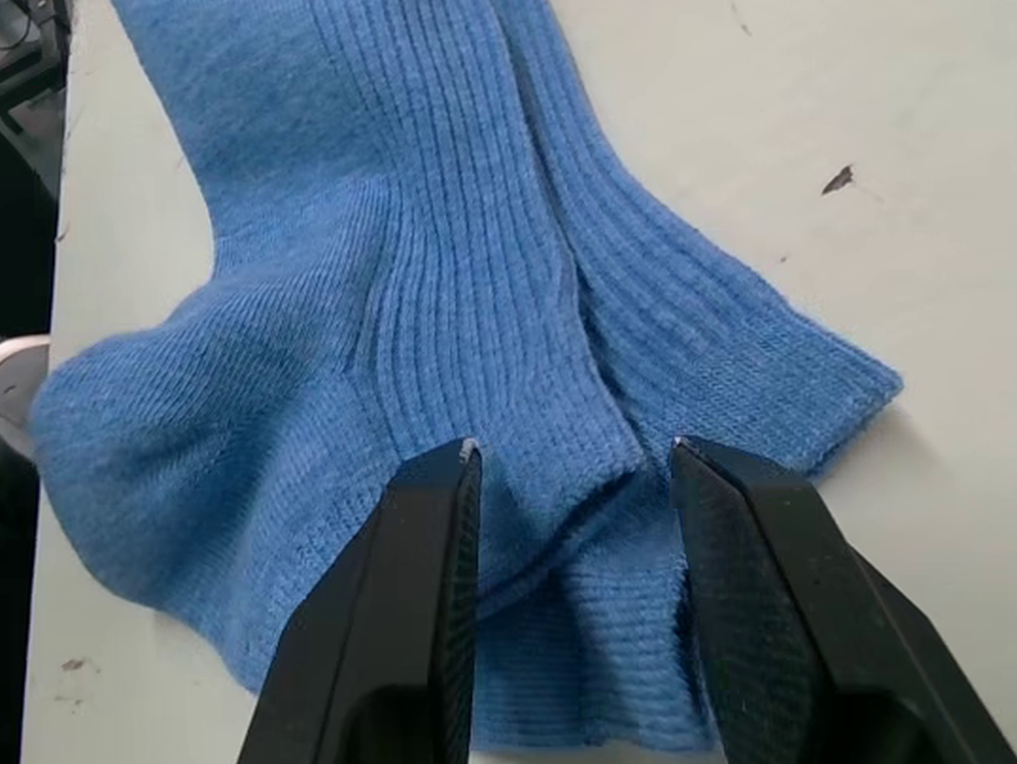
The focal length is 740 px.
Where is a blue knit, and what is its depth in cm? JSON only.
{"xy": [445, 263], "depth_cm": 12.6}
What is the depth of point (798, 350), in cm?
10.1
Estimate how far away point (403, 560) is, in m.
0.069
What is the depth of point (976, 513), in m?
0.094
